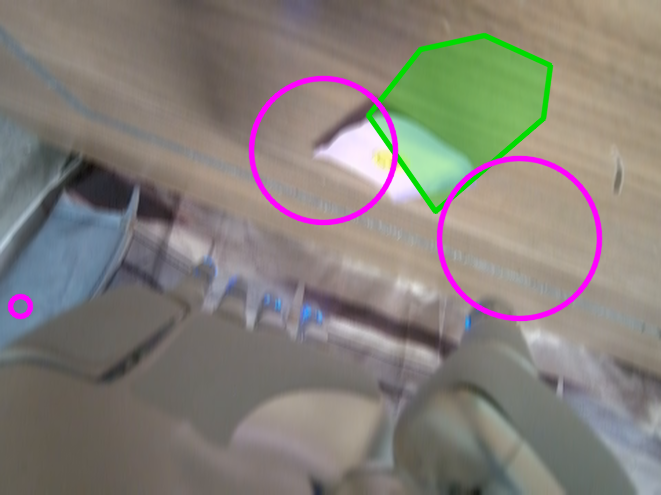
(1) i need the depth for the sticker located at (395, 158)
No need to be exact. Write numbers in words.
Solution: Nineteen centimetres.
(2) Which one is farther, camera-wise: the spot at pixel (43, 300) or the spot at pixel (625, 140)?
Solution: The spot at pixel (43, 300).
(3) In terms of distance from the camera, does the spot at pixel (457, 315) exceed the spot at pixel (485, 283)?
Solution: Yep.
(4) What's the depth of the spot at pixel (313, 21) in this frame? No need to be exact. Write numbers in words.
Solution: Twelve centimetres.
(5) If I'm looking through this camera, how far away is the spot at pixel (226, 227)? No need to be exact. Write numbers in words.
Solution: Fifty-seven centimetres.
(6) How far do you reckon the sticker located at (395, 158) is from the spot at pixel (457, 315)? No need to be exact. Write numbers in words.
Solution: Fifty-one centimetres.
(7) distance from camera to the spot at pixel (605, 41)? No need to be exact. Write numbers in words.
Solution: Ten centimetres.
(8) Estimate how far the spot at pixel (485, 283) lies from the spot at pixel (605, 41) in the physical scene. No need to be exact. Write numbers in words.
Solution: Thirty-seven centimetres.
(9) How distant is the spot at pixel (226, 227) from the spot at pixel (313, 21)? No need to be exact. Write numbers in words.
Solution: Forty-nine centimetres.
